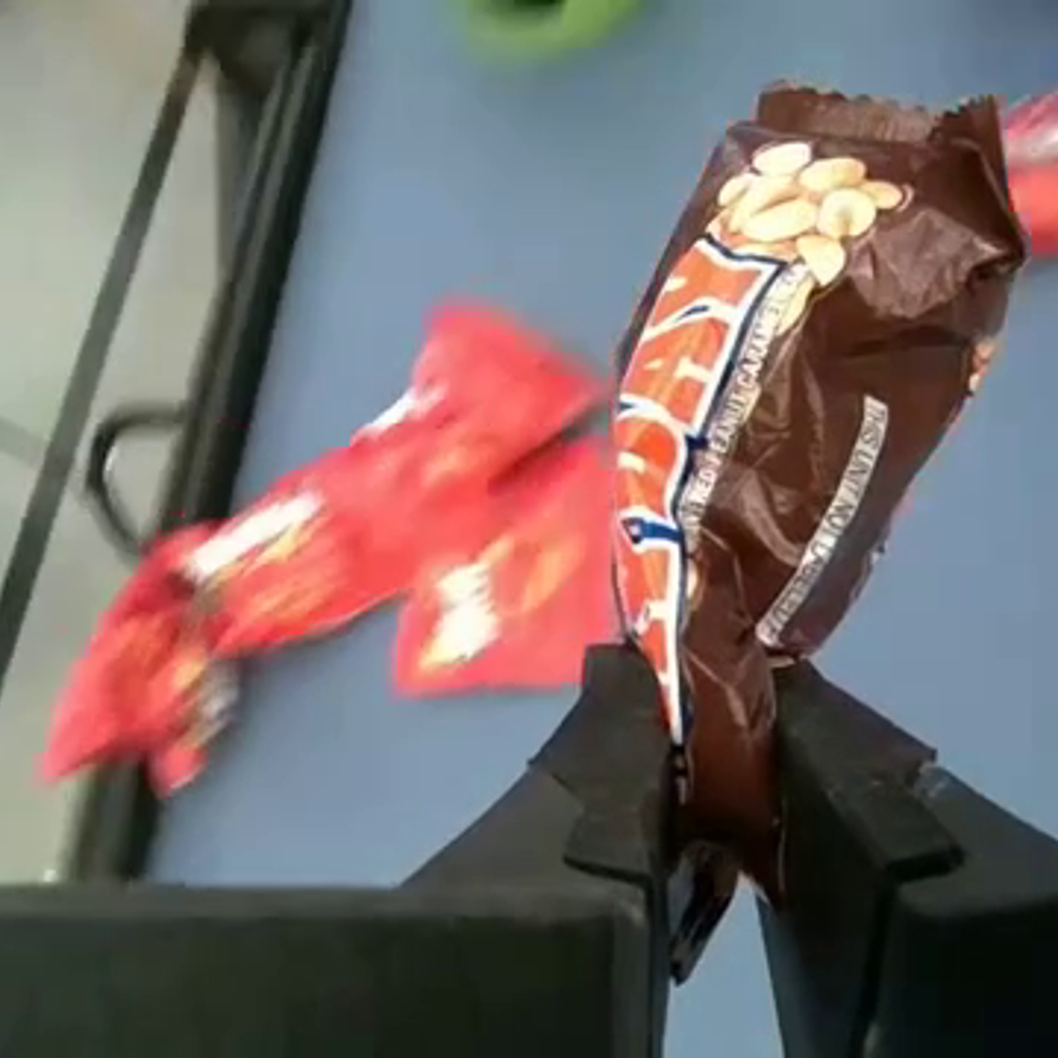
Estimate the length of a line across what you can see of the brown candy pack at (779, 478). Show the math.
Physical size ≈ 2.8 cm
Edge pixels: (619, 414), (889, 522)
Apparent size = √((889 − 619)² + (522 − 414)²) = 291 px
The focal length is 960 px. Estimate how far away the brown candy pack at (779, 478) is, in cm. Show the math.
Distance from the camera = focal length × physical size / apparent size = 960 × 2.8 / 291 = 9.2 cm
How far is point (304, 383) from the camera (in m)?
0.389
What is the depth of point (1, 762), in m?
1.434
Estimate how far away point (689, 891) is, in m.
0.087
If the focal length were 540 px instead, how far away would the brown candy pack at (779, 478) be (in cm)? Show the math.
Distance from the camera = focal length × physical size / apparent size = 540 × 2.8 / 291 = 5.2 cm
